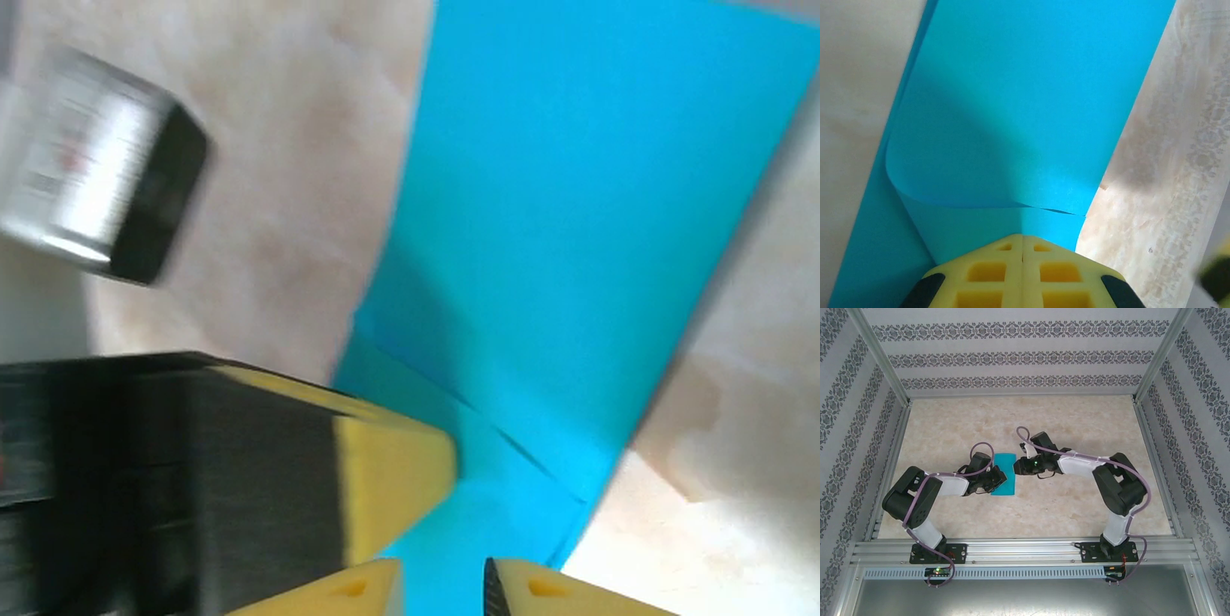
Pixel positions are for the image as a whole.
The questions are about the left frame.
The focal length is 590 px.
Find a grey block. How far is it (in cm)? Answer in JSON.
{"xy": [95, 165], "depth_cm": 12.2}
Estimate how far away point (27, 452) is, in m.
0.10
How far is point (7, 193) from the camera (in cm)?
12.0
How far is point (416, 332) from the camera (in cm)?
17.0
